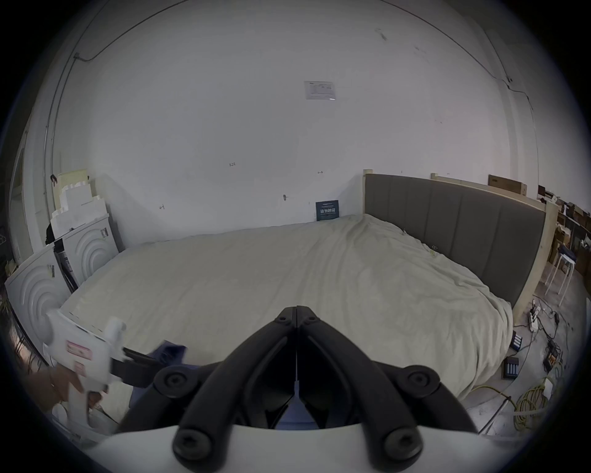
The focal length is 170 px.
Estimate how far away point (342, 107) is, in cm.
103.8
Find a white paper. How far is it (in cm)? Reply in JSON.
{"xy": [320, 90], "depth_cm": 97.7}
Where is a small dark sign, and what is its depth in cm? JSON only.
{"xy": [327, 209], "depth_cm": 129.7}
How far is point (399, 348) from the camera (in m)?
0.285
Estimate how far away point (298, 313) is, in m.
0.099
